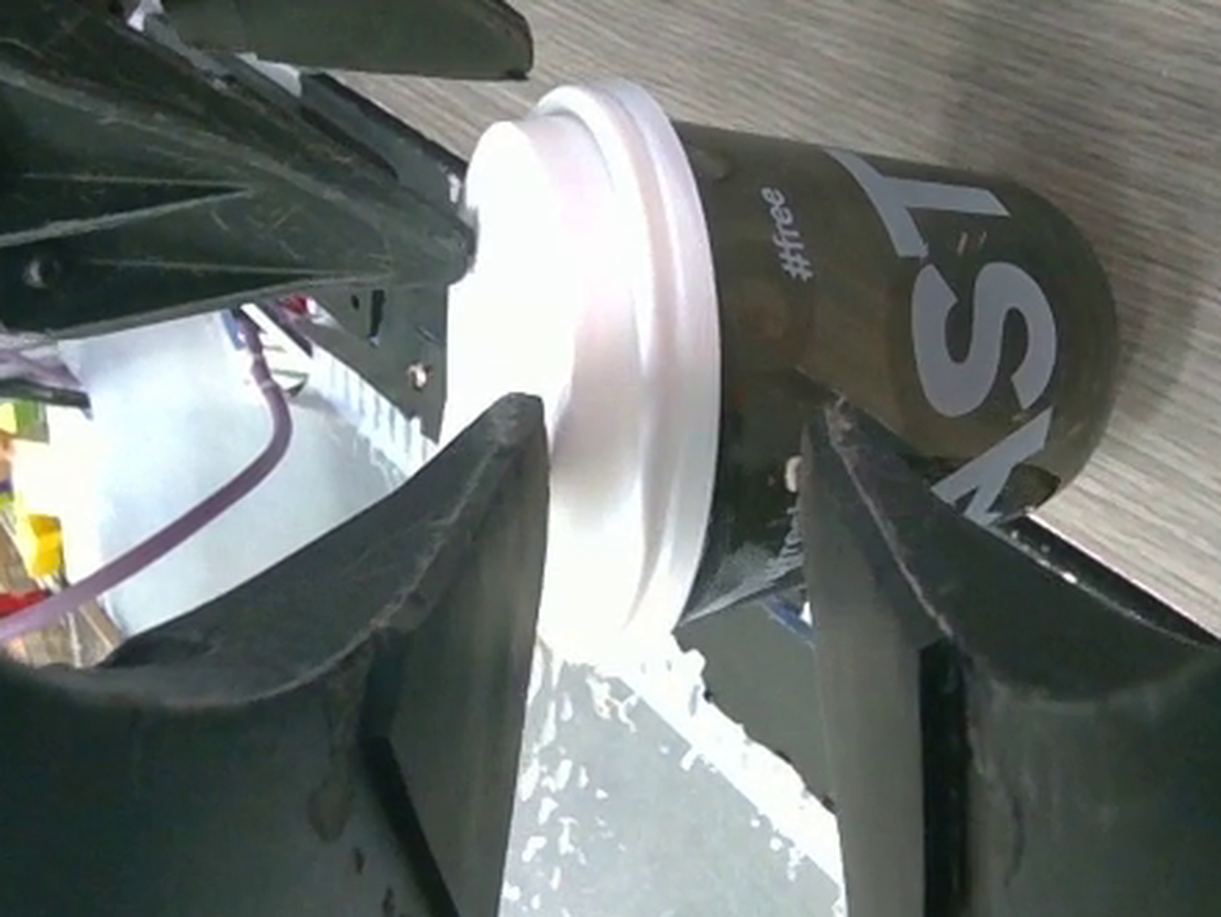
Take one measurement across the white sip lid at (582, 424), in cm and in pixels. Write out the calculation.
Actual size ≈ 7.8 cm
Edges: (582, 87), (582, 658)
Size in pixels = 658 - 87 = 571 px
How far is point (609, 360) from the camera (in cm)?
14.8
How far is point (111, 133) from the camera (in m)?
0.182
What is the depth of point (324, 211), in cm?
19.4
